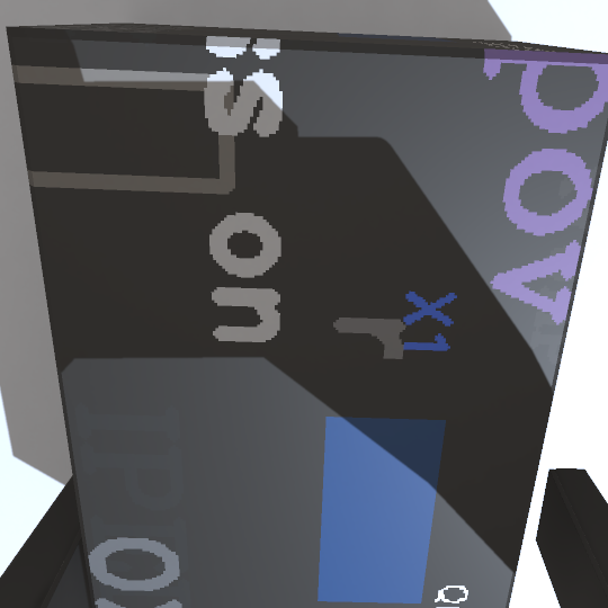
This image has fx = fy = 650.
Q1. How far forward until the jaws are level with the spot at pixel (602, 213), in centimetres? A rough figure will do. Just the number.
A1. 2

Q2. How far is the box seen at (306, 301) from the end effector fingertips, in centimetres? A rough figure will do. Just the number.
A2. 5

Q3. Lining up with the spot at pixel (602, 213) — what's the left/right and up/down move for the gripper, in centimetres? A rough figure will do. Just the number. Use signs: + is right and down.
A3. (4, -4)

